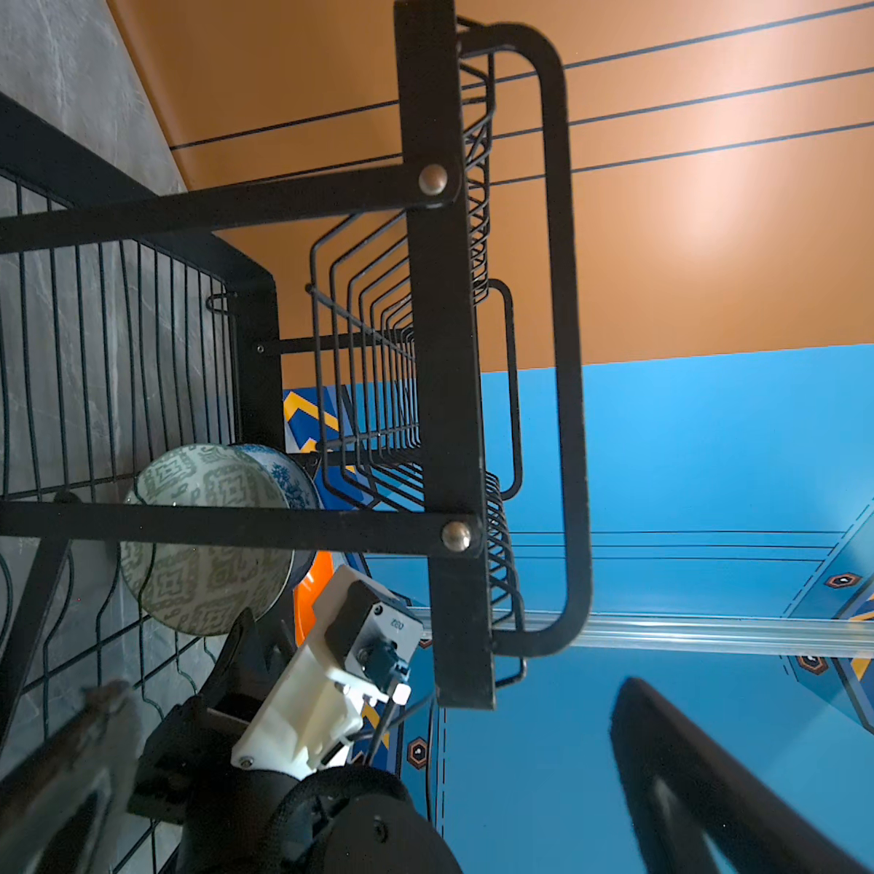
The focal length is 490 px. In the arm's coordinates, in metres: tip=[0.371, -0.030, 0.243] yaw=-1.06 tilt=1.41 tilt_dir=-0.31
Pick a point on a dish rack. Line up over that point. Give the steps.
Dish rack: pixel (69, 329)
Spot straight below the gripper: left of the image
Gap right in the image ~ 0.129 m
Gap up in the image ~ 0.162 m
Image right, in the arm's axes = (cos(yaw), sin(yaw)) = (cos(-1.06), sin(-1.06)) = (0.489, -0.872)
Image up, in the arm's axes = (-sin(yaw), cos(yaw)) = (0.872, 0.489)
Move = gap right * image right + gap up * image up = 0.129 * (0.489, -0.872) + 0.162 * (0.872, 0.489) = (0.204, -0.033) m
Target = tip + move = (0.371, -0.030) + (0.204, -0.033) = (0.575, -0.063) m
Length of the move = sqrt(0.204**2 + (-0.033)**2) = 0.207 m
Already lined up (within 0.02 m)? 0.207 >= 0.02, so no
